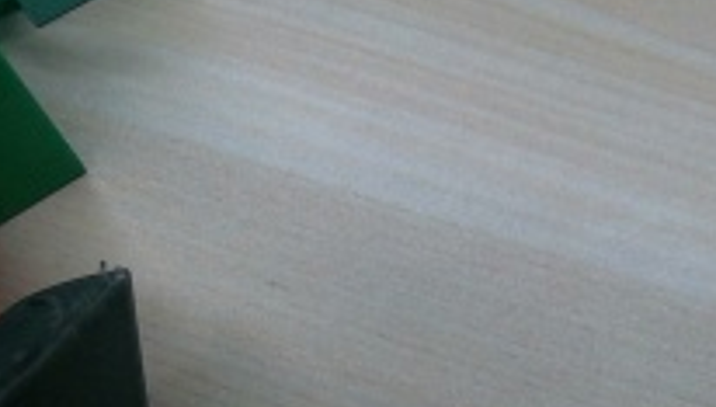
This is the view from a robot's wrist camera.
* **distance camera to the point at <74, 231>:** 116 mm.
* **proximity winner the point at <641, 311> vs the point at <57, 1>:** The point at <641, 311>.
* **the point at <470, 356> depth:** 100 mm.
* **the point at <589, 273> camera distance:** 105 mm.
